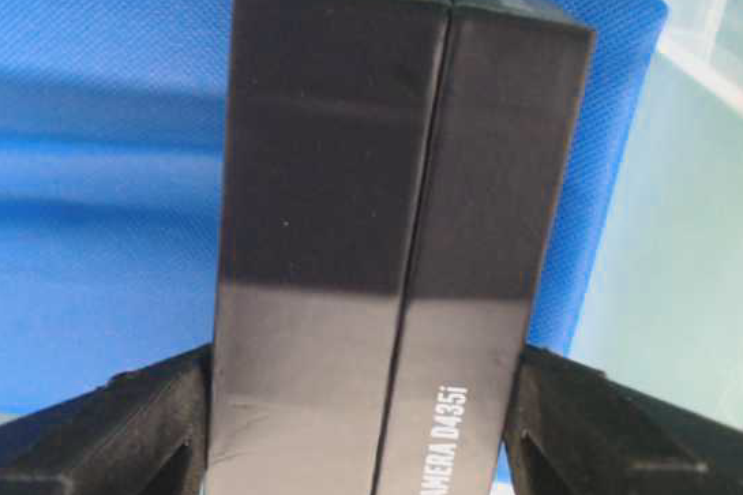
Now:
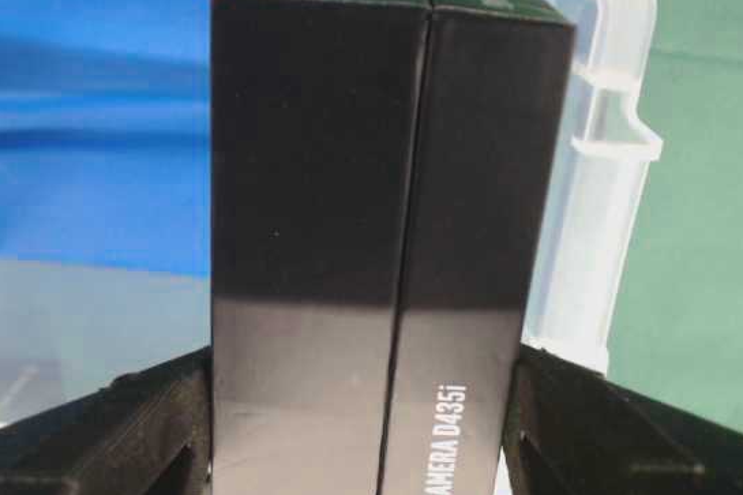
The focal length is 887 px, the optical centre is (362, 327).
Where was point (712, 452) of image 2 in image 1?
on the gripper
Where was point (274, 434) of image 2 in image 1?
moved
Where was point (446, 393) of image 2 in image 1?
moved
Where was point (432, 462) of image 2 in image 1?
moved
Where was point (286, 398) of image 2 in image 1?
moved
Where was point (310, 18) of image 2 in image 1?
moved
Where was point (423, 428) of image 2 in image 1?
moved
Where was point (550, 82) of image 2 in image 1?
moved
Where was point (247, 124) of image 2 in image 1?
moved
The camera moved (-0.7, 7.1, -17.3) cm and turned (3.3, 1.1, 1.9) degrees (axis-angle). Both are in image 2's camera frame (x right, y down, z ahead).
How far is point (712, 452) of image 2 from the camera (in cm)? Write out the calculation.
In image 1: it moves with the camera, so can't triangulate
Estimated depth ≈ 9.7 cm
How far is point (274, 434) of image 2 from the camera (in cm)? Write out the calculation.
In image 1: it moved, so can't triangulate
Estimated depth ≈ 14.4 cm
